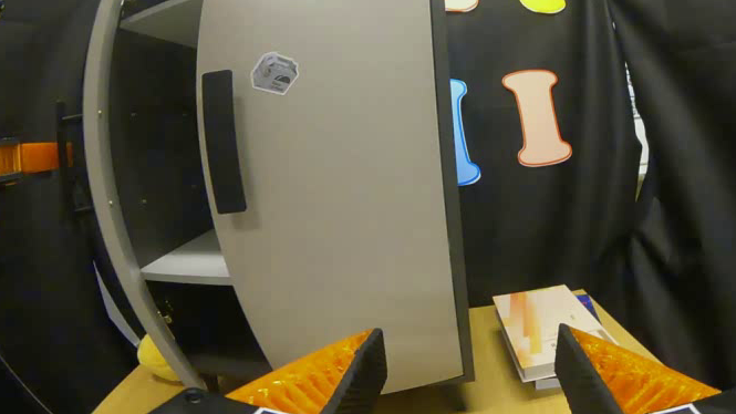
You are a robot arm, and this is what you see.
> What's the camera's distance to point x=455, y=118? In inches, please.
32.6 inches
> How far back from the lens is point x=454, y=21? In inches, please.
31.9 inches
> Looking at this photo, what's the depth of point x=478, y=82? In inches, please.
32.8 inches
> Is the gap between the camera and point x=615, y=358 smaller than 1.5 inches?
no
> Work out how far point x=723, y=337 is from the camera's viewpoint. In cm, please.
48.3 centimetres
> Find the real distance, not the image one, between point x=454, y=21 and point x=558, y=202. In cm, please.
64.8 centimetres
